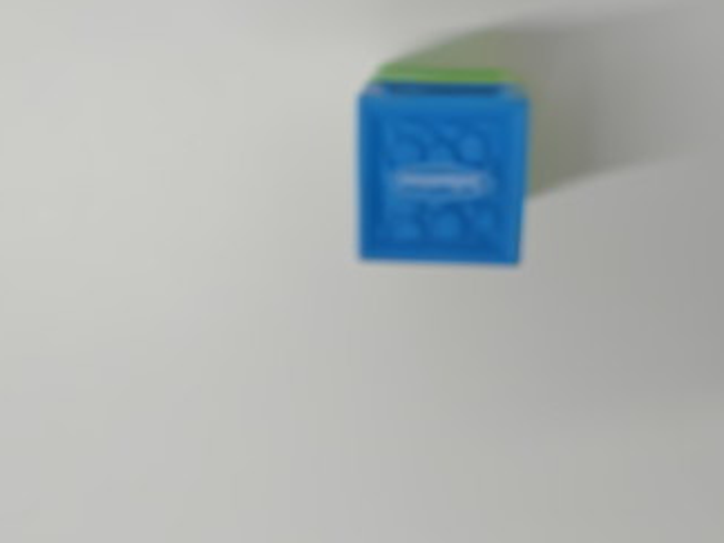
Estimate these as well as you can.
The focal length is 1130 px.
Less than 0.72 m from the camera: is that where the spot at <470, 124> is? Return JSON.
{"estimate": true}

the camera and the spot at <81, 401> more than 0.65 m apart? Return JSON.
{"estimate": false}

How far off is the spot at <425, 293> from whoever took this picture? Use meters. Return JSON.
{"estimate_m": 0.479}

the camera and the spot at <168, 526> less than 0.39 m apart? Return JSON.
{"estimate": false}

please estimate depth for the spot at <367, 532>
Use meters. Return JSON.
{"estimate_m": 0.509}

What's the camera's distance to the spot at <99, 436>? Use meters. Return JSON.
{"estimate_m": 0.508}

Find the depth of the spot at <1, 280>. Use meters. Return JSON.
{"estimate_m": 0.494}

how far apart the spot at <1, 280> and the spot at <470, 124>
Use meters. Return JSON.
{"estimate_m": 0.238}

